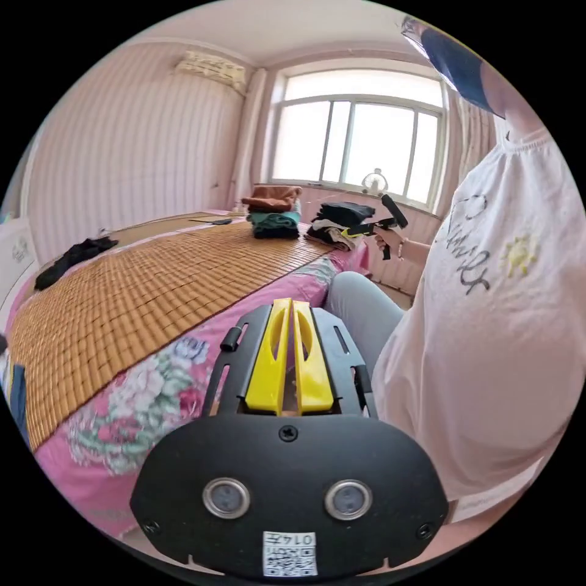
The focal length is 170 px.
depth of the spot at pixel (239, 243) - 769mm
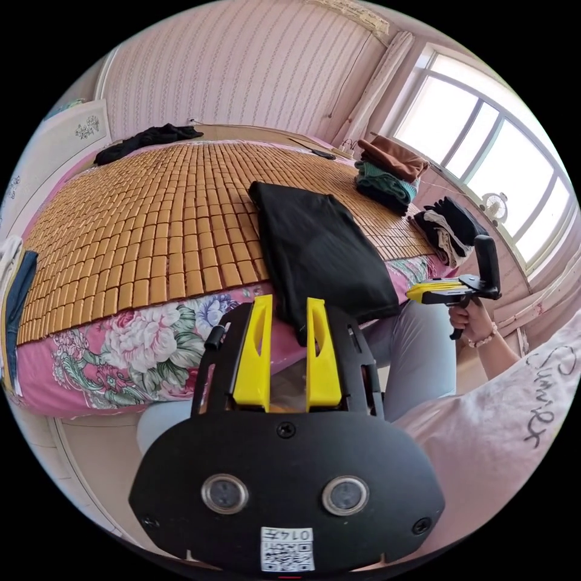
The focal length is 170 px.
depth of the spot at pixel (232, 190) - 350mm
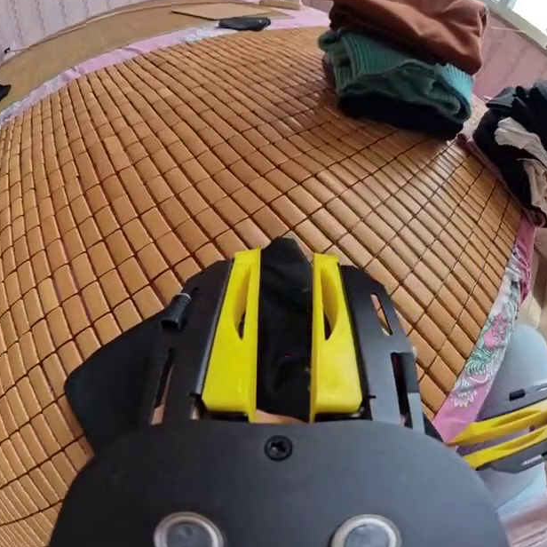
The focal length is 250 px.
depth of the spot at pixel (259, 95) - 371mm
